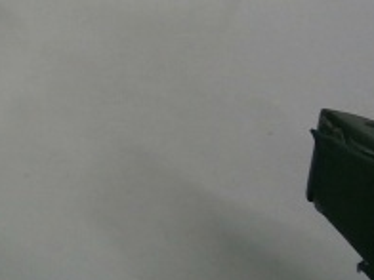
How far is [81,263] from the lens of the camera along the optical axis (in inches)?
5.01

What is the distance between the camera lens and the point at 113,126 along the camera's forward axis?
149 mm

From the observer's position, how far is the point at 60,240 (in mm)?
129

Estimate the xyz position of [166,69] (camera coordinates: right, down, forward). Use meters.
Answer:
(-0.008, -0.027, 0.161)

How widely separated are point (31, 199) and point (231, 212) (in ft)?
0.215

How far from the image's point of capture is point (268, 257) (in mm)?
133

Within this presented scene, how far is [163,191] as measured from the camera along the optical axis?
140 millimetres

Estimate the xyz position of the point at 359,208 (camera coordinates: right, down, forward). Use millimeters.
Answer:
(32, 13, 88)

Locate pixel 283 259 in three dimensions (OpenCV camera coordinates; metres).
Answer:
(0.027, 0.035, 0.133)

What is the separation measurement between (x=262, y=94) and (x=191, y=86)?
25 millimetres

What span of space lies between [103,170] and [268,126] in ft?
0.193

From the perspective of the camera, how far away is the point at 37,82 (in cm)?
15.5

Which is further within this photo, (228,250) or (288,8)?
(288,8)

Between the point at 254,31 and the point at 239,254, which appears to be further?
the point at 254,31

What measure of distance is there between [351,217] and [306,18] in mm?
108

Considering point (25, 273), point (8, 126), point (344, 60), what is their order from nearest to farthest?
point (25, 273) < point (8, 126) < point (344, 60)

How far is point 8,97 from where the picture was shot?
151 millimetres

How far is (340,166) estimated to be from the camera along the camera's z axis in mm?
91

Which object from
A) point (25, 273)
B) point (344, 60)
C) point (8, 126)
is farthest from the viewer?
point (344, 60)

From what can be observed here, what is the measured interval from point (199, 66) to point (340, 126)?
0.079 metres

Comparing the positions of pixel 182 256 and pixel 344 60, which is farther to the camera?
pixel 344 60

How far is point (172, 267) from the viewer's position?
12.9 cm
